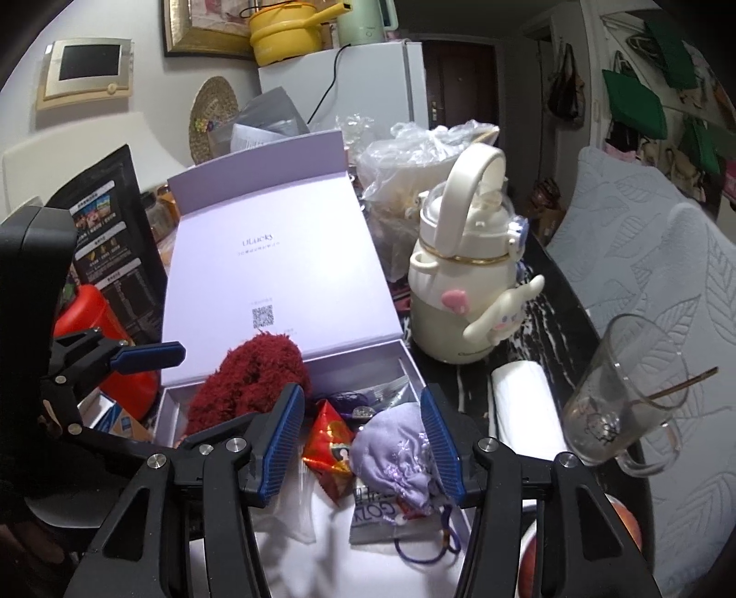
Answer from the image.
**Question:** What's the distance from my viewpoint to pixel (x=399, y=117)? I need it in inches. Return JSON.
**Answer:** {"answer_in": 26.9}

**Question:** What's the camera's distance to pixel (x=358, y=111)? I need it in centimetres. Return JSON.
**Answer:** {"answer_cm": 68.0}

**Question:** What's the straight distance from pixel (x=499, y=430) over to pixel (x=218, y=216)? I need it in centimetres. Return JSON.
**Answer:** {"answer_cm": 35.9}

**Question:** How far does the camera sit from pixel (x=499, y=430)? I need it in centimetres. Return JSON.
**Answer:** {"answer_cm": 19.5}

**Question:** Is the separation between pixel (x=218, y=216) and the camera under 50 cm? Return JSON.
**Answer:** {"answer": true}

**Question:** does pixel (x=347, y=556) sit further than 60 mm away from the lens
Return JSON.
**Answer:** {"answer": true}

